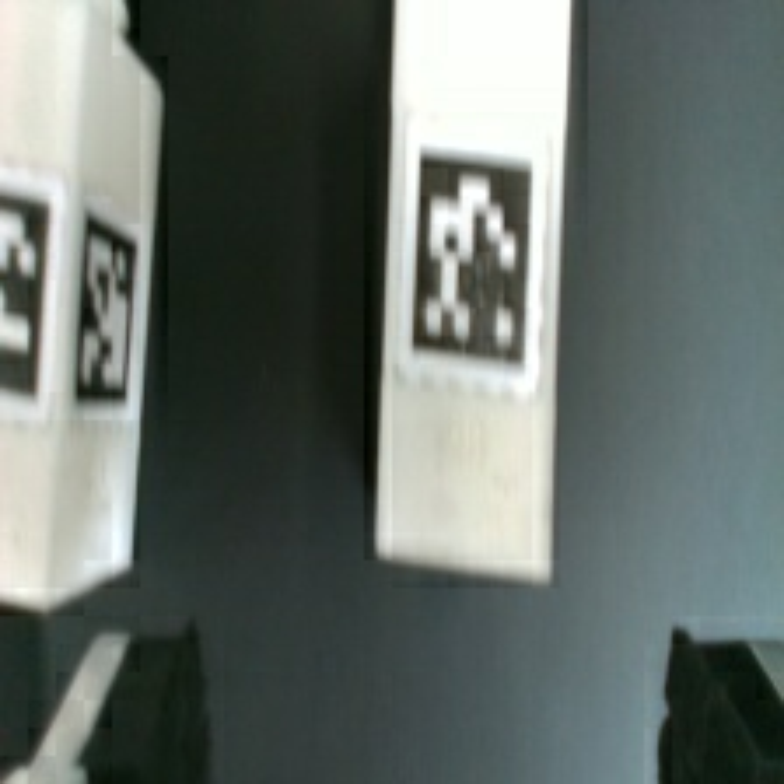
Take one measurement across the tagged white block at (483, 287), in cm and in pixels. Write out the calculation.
True span ~ 3.0 cm
Edge pixels: (385, 284), (556, 290)
Span in pixels = sqrt((556 - 385)**2 + (290 - 284)**2) = 171 px
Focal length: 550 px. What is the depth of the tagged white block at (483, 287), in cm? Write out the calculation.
Depth = focal length * true span / span in pixels = 550 * 3.0 / 171 = 9.6 cm
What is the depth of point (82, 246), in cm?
10.3
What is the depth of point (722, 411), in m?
0.125
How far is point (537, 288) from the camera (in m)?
0.097
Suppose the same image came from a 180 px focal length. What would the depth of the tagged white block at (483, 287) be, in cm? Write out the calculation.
Depth = focal length * true span / span in pixels = 180 * 3.0 / 171 = 3.2 cm
